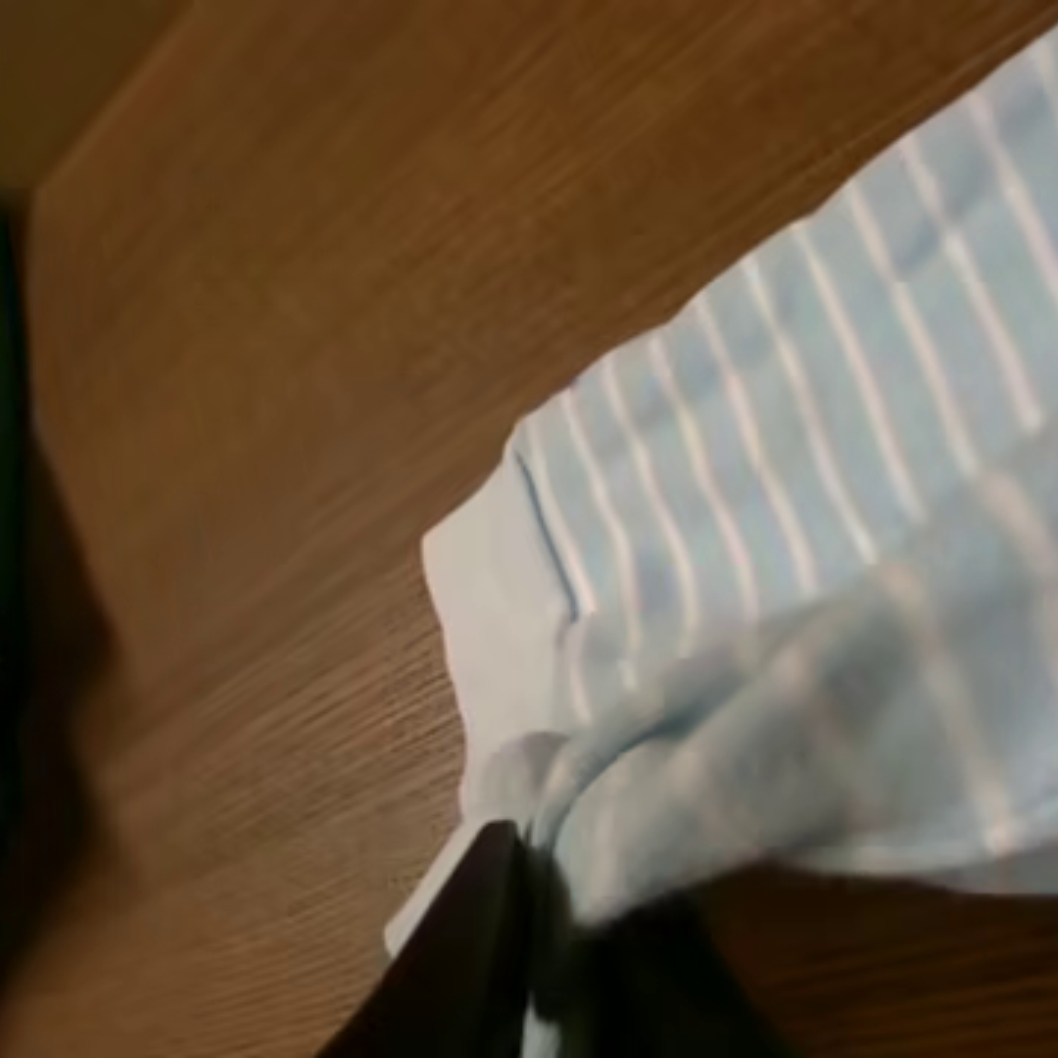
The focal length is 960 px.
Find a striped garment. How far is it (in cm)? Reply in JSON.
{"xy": [971, 577], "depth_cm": 12.0}
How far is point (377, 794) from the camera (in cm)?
19.8
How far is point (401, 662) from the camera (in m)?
0.201
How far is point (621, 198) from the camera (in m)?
0.186
